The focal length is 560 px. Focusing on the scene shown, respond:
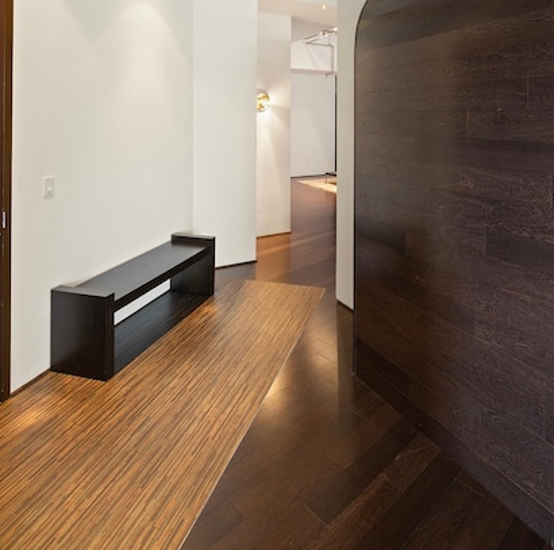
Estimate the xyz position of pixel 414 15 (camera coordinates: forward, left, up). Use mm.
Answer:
(2566, -649, 1228)

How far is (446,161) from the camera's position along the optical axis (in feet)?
7.77

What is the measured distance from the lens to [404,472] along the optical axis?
2417 mm

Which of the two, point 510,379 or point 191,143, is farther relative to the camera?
point 191,143

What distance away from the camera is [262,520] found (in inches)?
84.8

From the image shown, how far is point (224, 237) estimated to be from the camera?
6313 millimetres

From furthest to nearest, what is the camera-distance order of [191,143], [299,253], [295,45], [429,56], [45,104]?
[295,45] → [299,253] → [191,143] → [45,104] → [429,56]

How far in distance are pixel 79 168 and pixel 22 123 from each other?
0.66 metres

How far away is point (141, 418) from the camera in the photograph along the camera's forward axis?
3.04 m

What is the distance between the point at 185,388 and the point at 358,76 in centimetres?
207

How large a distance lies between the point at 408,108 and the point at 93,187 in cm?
246

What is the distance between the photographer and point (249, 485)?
239cm

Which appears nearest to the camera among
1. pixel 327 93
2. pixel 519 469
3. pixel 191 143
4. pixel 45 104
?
pixel 519 469

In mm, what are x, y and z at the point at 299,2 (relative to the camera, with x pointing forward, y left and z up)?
(6698, -277, 3327)

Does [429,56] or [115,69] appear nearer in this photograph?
[429,56]

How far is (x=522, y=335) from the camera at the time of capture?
1.99 metres

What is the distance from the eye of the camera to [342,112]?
14.9 feet

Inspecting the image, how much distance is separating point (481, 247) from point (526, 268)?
0.82 feet

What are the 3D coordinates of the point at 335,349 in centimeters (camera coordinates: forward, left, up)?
(390, -41, -51)

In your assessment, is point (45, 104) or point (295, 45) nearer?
point (45, 104)

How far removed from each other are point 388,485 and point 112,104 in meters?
3.36

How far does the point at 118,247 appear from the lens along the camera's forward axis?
4526mm

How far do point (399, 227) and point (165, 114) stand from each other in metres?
3.18
